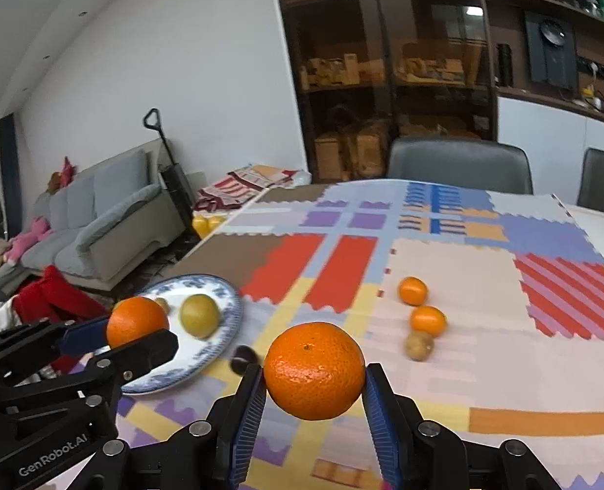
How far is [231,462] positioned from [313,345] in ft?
0.17

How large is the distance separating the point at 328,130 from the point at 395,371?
53.06 inches

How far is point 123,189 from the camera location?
204.7 cm

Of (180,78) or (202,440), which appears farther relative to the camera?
(180,78)

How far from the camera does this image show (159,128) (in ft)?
5.57

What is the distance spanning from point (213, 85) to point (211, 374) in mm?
1854

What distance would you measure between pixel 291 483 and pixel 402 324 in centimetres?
19.7

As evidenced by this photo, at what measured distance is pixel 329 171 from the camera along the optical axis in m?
1.45

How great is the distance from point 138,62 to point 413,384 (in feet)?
8.23

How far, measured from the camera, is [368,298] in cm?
34.8

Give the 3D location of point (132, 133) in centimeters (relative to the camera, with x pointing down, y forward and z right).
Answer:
(-95.6, 206.3, -135.7)

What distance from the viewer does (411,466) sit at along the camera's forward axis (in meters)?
0.06

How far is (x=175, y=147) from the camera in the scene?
199.5cm

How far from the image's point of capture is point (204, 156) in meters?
1.96

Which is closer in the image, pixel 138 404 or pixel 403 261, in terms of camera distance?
pixel 138 404

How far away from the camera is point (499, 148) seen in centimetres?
60.5

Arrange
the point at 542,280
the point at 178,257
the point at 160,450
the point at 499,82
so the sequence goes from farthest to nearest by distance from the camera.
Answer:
the point at 178,257 > the point at 499,82 > the point at 542,280 > the point at 160,450

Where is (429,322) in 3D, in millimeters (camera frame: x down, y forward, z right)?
(72, 265, 123)

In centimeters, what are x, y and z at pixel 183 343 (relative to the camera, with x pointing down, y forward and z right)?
(11.2, 32.5, -14.1)

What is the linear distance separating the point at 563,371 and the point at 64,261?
2543mm

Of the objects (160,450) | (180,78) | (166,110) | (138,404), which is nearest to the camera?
(160,450)

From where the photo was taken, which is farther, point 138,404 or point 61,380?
point 138,404

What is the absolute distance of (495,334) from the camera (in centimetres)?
25.9
